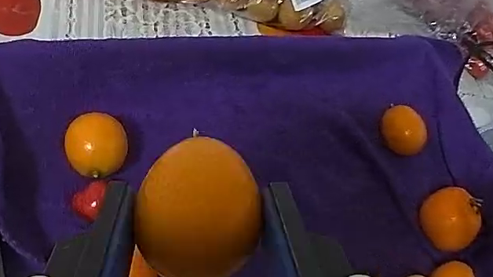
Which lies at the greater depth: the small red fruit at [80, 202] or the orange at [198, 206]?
The small red fruit, it's more distant.
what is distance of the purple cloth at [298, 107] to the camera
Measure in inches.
About 12.8 in.
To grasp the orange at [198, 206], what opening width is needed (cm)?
Somewhere near 3.3 cm.
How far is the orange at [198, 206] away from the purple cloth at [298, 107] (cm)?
Roughly 23.0 cm in a straight line.
